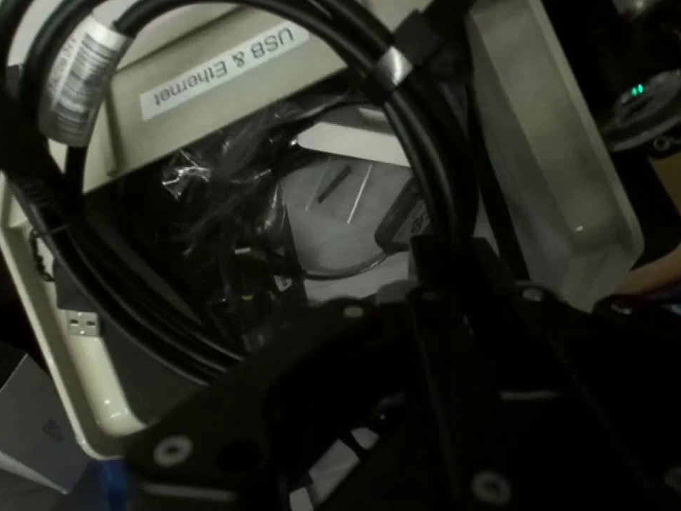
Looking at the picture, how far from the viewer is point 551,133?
0.166 metres

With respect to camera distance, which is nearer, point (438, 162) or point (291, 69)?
point (438, 162)

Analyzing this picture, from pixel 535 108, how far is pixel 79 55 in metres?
0.141

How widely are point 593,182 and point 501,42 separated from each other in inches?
2.20

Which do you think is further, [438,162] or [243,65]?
[243,65]

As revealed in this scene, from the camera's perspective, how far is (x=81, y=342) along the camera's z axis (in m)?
0.230

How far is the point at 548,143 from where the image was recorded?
0.544ft

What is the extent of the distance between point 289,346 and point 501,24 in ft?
0.437

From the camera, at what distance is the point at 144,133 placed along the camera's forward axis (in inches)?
8.21

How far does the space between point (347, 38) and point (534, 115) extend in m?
0.072

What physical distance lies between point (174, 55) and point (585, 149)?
0.156 meters

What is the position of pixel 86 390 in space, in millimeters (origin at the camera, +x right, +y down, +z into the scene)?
(-109, 58, 232)

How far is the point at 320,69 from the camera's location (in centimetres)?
19.0

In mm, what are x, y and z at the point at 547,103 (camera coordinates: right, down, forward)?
(68, -50, 166)

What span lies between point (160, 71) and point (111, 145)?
3.5cm

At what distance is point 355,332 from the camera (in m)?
0.110

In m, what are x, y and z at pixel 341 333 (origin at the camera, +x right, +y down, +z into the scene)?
(0.000, 0.016, 0.108)

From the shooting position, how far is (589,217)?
0.528ft

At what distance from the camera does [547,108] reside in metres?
0.166

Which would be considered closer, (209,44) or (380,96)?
(380,96)

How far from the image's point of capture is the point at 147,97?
0.685 feet
